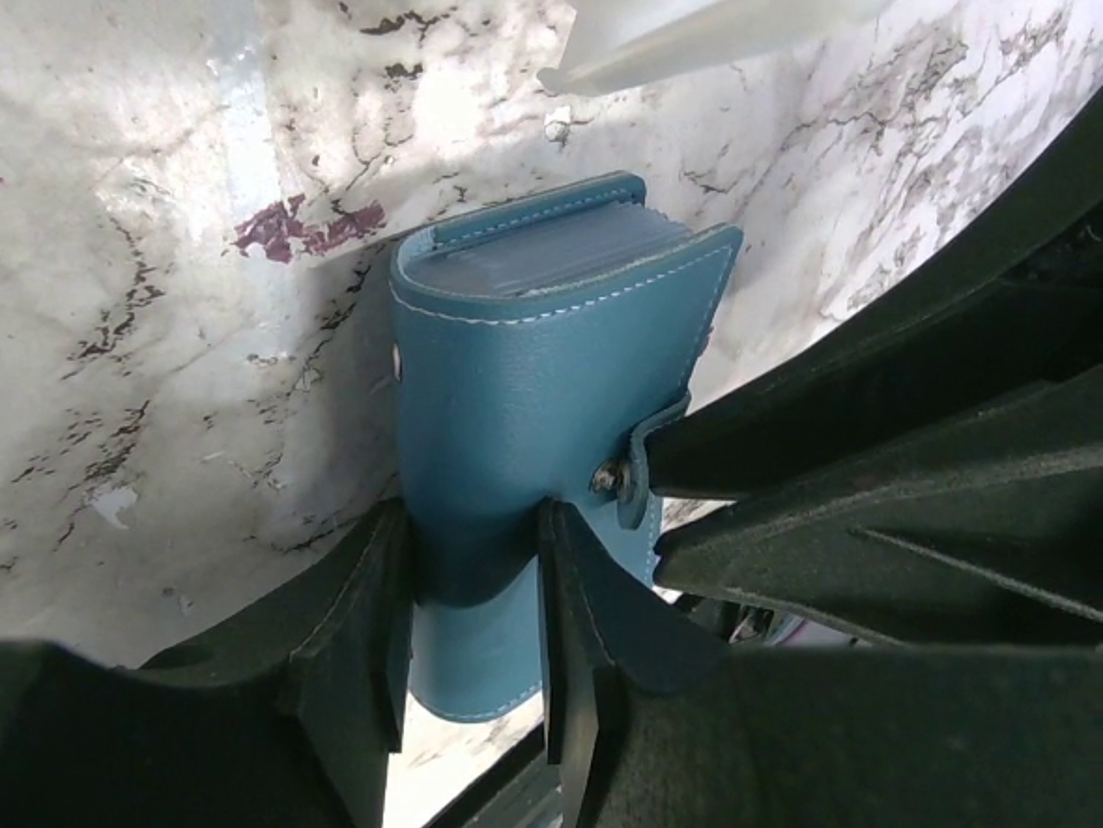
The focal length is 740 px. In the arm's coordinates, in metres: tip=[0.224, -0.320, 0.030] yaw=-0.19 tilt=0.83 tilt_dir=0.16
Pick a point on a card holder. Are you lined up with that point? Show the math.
Card holder: at (531, 389)
Spot straight below the gripper: (477, 519)
Error right in the picture ~ -0.001 m
Error up in the picture ~ 0.038 m
Picture right, in the arm's axes = (cos(yaw), sin(yaw)) = (cos(-0.19), sin(-0.19)) = (0.982, -0.189)
Picture up, in the arm's axes = (-sin(yaw), cos(yaw)) = (0.189, 0.982)
Move = error right * picture right + error up * picture up = -0.001 * (0.982, -0.189) + 0.038 * (0.189, 0.982) = (0.006, 0.038) m
Target = tip + move = (0.224, -0.320) + (0.006, 0.038) = (0.230, -0.282) m
Length of the move = sqrt(0.006**2 + 0.038**2) = 0.038 m
Lined up (within 0.02 m)? 0.038 >= 0.02, so no
